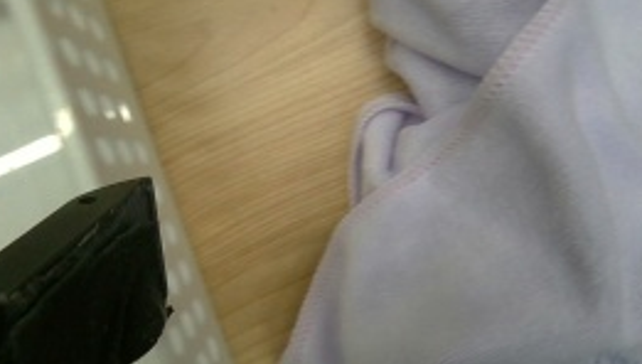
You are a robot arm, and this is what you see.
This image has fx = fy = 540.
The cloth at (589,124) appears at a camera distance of 15.3 cm.
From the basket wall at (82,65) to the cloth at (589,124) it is 14.9 cm.
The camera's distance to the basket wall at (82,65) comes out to 16.0 cm.
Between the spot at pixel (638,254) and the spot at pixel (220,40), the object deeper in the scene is the spot at pixel (220,40).
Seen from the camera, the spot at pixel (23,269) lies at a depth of 6.4 cm.
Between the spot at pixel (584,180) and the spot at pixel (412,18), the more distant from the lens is the spot at pixel (412,18).
